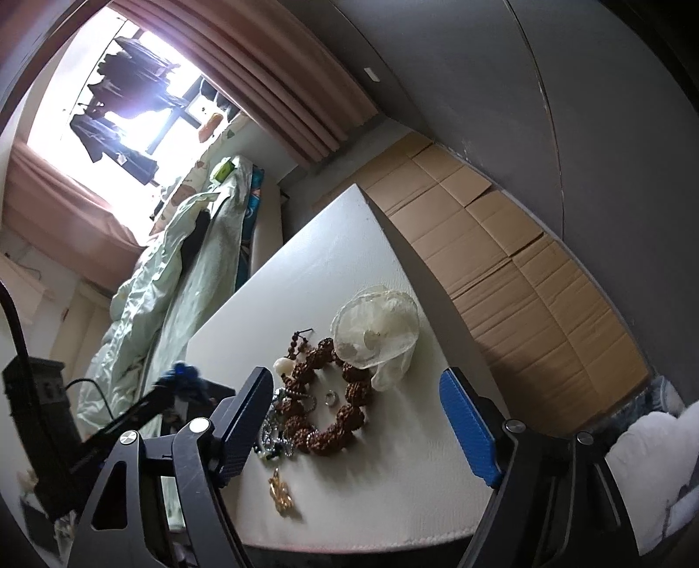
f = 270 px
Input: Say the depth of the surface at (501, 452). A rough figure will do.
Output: 6 centimetres, roughly.
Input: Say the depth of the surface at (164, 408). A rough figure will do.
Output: 16 centimetres, roughly.
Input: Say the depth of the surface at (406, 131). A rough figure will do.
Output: 118 centimetres, roughly.
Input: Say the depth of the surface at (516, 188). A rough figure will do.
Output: 59 centimetres, roughly.
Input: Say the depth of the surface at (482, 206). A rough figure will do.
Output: 71 centimetres, roughly.
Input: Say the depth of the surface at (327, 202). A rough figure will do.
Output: 130 centimetres, roughly.
